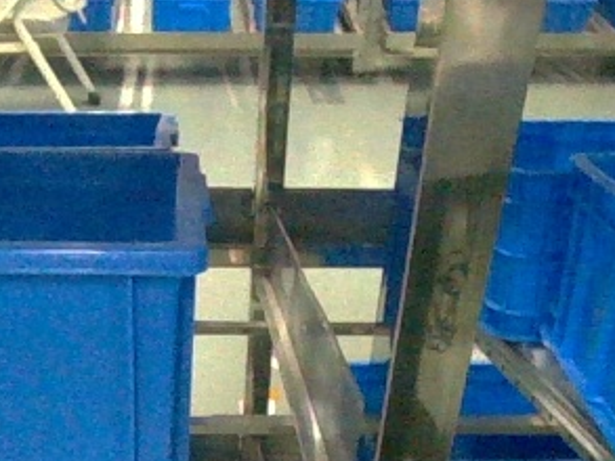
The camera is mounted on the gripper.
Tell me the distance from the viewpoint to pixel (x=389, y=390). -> 40 centimetres
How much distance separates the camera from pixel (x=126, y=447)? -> 48 centimetres
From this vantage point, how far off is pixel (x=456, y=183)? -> 36 centimetres
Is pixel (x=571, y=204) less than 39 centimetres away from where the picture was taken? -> No
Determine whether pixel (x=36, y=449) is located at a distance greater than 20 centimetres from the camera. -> Yes
